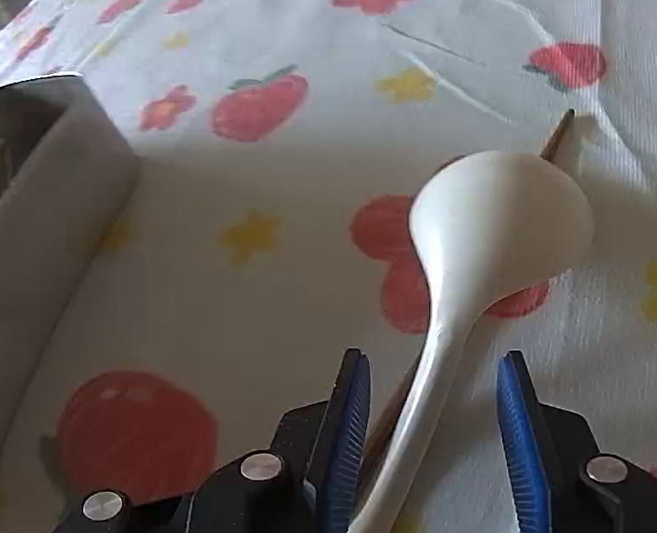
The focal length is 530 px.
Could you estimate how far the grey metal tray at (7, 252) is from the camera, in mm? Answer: 179 mm
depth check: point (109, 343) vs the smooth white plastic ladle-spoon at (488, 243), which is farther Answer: Point (109, 343)
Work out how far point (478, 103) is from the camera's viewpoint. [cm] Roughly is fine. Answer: 20 cm
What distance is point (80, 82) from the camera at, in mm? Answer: 209 mm
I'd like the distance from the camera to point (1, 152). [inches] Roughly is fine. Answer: 11 in
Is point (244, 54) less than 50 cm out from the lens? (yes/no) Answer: Yes
